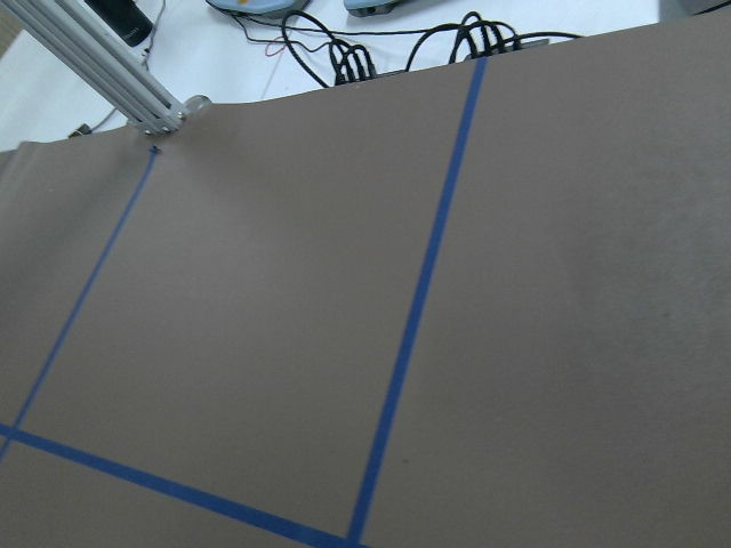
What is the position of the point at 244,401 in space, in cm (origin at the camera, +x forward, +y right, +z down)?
(41.1, -9.4, 10.1)

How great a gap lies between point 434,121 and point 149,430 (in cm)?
35.9

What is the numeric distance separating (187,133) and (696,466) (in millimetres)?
598

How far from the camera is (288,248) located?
46.9 cm

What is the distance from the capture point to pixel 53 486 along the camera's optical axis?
0.457 meters

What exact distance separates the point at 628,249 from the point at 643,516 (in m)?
0.156

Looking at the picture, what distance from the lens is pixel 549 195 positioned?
1.235 ft

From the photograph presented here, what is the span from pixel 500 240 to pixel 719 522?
204mm

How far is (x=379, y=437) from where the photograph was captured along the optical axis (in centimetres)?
34.9

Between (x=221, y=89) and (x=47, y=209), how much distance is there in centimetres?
33.0

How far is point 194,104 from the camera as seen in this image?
2.182ft

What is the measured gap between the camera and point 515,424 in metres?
0.315

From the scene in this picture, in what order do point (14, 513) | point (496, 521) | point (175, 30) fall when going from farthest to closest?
1. point (175, 30)
2. point (14, 513)
3. point (496, 521)

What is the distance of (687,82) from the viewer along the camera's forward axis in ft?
1.209

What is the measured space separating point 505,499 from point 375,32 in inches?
26.36

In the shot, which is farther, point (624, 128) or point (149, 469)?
point (149, 469)

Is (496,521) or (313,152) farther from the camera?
(313,152)

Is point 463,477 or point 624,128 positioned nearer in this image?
point 463,477

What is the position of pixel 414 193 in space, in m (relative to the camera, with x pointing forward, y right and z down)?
(0.434, 0.040, -0.065)

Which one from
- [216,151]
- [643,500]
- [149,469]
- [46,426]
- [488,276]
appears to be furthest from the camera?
[216,151]

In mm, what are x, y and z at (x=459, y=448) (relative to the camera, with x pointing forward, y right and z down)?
(323, 57, 108)

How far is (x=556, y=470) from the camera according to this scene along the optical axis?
0.962ft

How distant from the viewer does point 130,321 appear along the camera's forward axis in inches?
20.41
